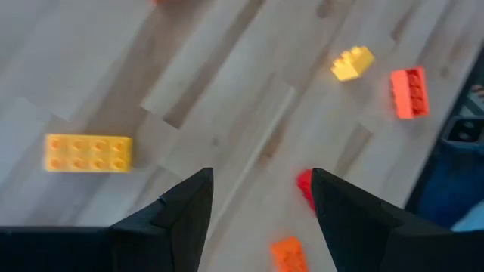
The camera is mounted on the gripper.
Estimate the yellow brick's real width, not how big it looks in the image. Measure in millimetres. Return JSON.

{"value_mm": 31}

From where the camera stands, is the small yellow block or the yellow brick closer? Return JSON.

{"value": "yellow brick"}

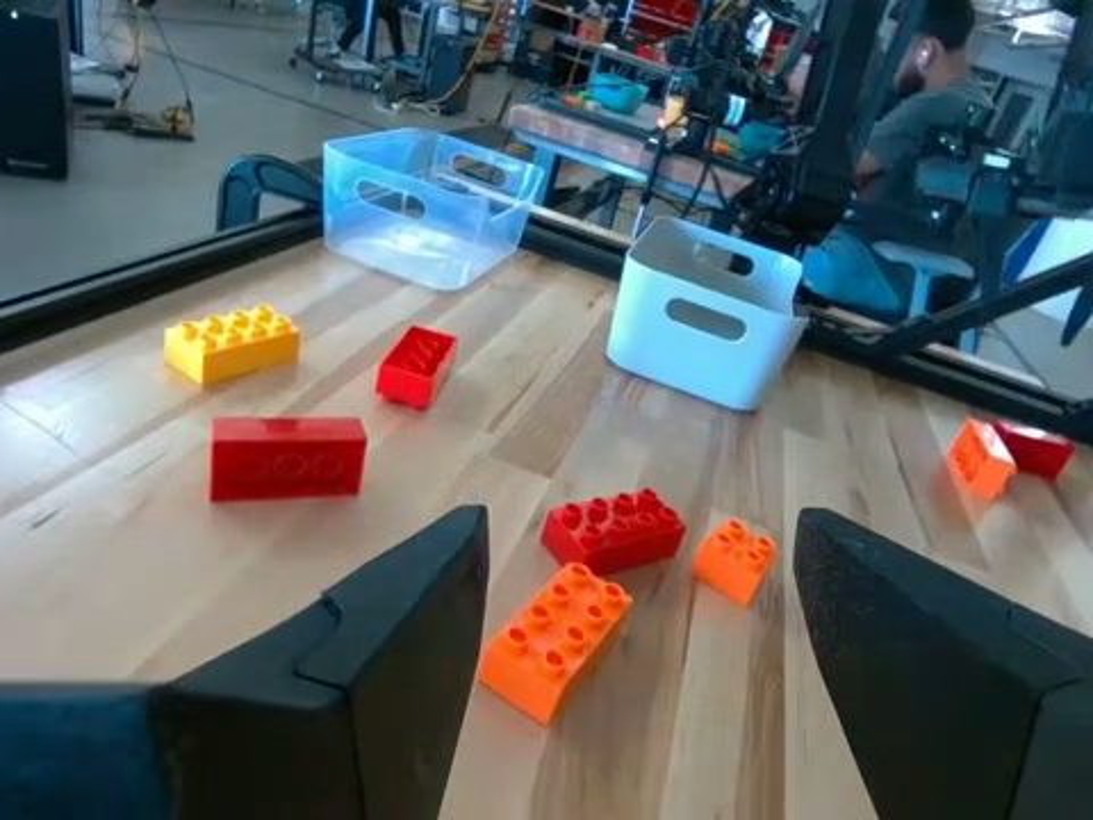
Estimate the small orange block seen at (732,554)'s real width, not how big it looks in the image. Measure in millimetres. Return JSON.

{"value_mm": 34}

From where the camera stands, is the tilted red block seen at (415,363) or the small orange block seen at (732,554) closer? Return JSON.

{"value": "small orange block"}

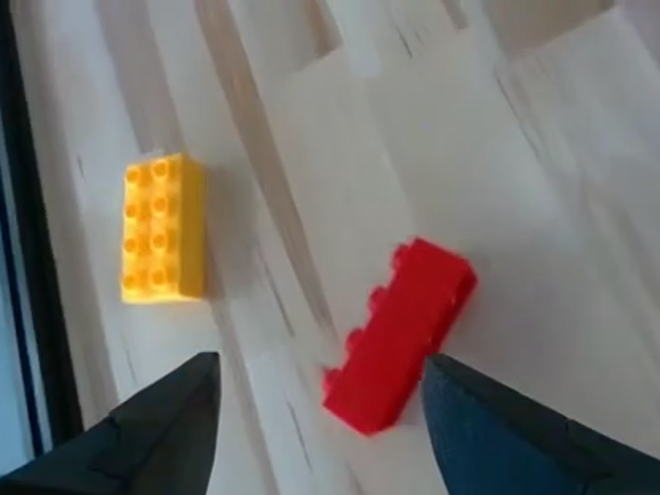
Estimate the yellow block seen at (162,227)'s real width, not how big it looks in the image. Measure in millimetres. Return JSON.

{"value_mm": 36}

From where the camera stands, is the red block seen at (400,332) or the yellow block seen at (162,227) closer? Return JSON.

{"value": "red block"}

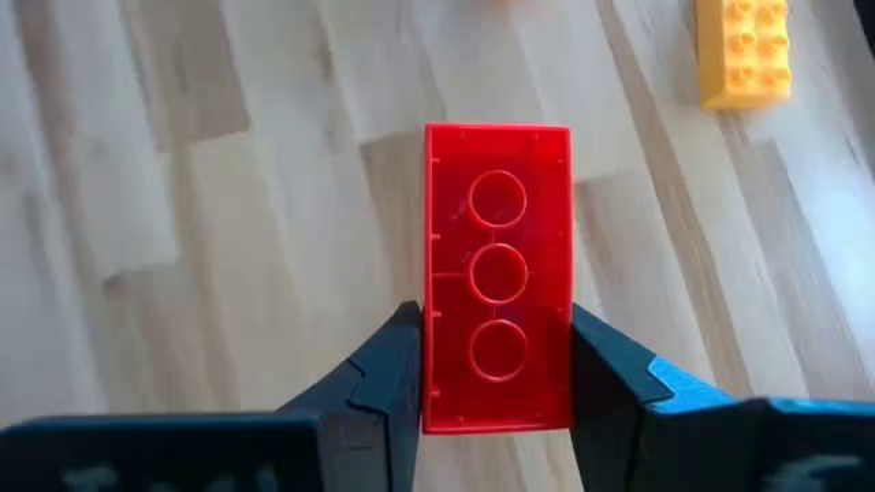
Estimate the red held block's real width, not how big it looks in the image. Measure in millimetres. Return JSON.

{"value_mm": 30}

